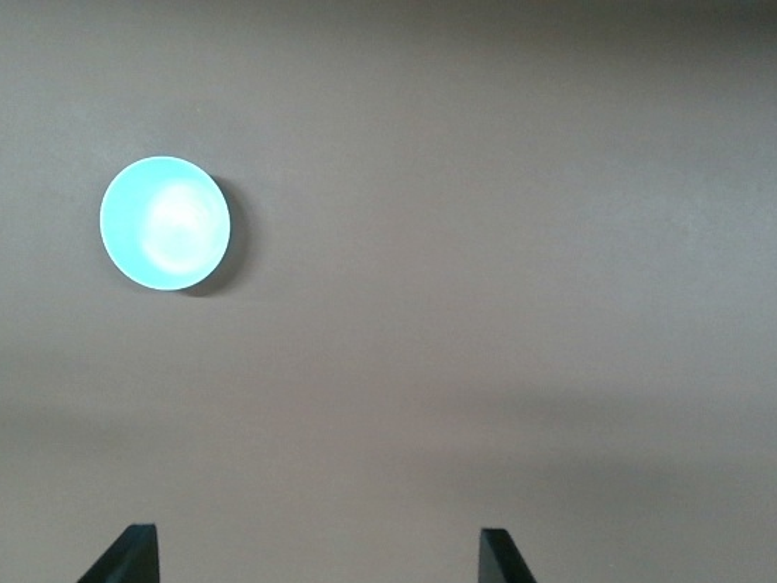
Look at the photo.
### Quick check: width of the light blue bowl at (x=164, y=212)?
Looks like 11.6 cm.

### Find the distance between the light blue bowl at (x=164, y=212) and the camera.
It's roughly 53.3 cm from the lens.

